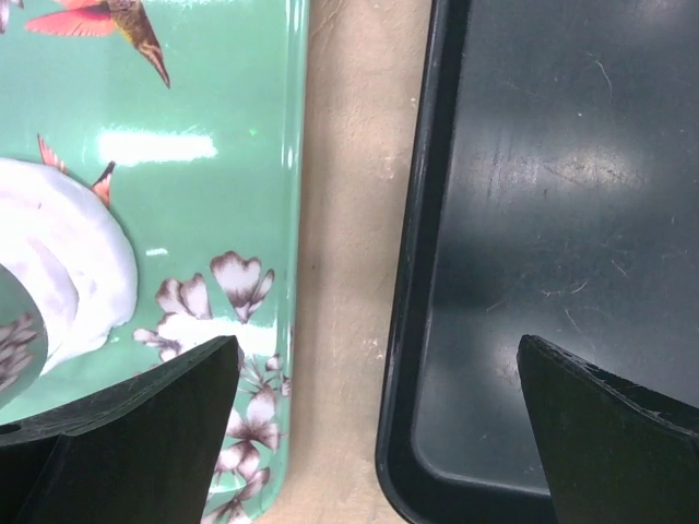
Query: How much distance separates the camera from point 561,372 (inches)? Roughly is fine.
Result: 4
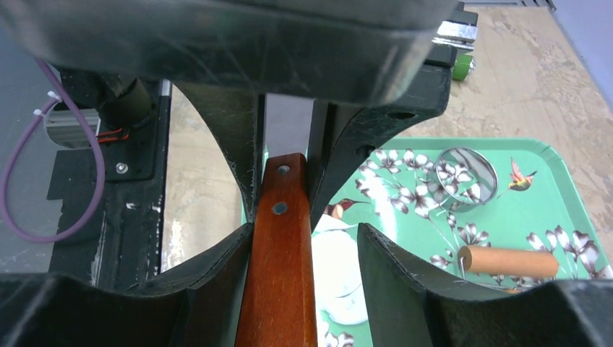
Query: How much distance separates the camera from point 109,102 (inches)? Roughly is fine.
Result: 14
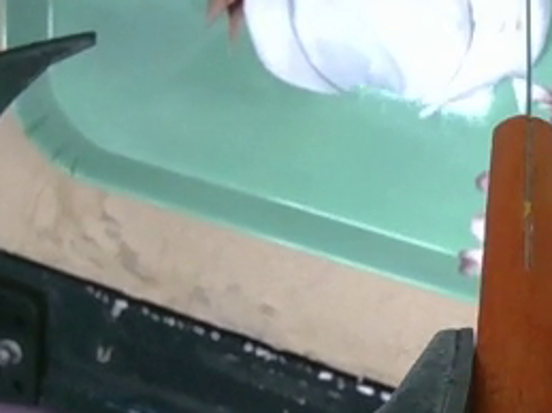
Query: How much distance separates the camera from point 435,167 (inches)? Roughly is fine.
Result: 15
